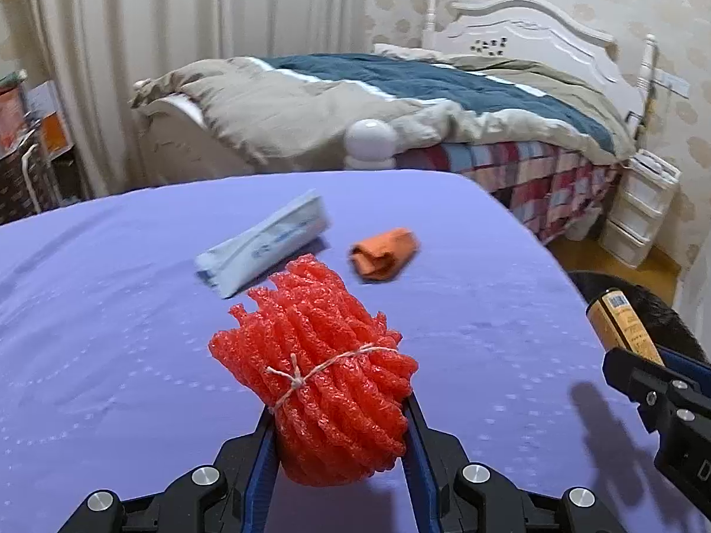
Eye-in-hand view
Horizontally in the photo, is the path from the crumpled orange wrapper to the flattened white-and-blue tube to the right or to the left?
left
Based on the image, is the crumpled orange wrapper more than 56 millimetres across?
No.
